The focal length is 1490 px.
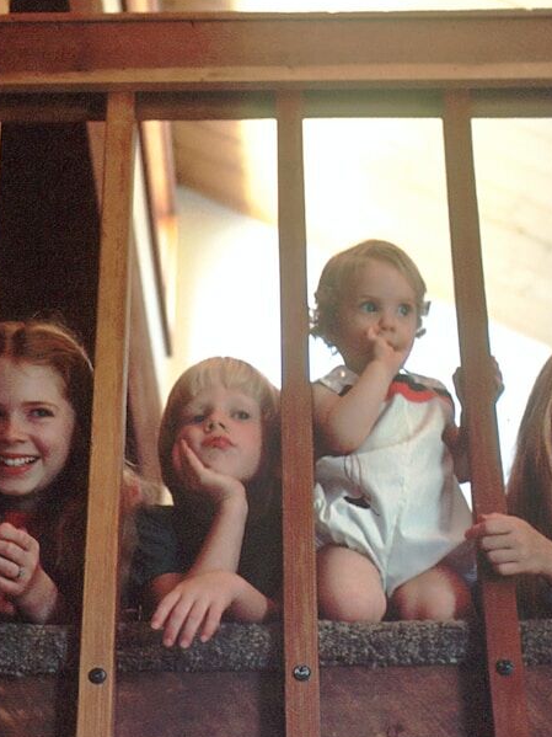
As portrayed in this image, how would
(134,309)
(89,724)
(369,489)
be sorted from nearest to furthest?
(89,724), (369,489), (134,309)

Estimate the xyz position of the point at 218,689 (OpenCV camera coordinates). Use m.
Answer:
(-0.06, 0.31, 1.43)

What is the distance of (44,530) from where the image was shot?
5.63 feet

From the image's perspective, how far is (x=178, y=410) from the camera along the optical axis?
1.83 m

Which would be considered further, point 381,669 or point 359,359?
point 359,359

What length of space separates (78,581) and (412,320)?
25.1 inches

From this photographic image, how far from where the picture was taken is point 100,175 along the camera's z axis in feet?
9.57

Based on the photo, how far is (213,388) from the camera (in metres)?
1.82

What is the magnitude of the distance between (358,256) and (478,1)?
224 cm

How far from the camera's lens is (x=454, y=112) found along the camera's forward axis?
178 cm

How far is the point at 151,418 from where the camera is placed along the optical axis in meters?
3.92

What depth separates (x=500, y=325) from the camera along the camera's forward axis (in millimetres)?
5085

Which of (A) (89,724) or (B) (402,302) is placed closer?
(A) (89,724)

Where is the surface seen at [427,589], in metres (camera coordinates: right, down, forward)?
(0.16, 0.24, 1.61)

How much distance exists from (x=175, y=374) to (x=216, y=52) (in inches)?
131

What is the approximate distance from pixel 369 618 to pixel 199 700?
9.2 inches

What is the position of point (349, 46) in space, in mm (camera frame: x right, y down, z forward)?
(88, -386, 1817)

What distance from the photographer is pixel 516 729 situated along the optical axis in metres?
1.40

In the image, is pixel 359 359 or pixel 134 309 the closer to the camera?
pixel 359 359

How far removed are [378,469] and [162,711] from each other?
0.45 metres

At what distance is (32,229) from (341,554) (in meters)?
1.58

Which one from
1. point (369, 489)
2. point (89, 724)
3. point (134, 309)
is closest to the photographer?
point (89, 724)

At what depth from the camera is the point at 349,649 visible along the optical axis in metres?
1.45
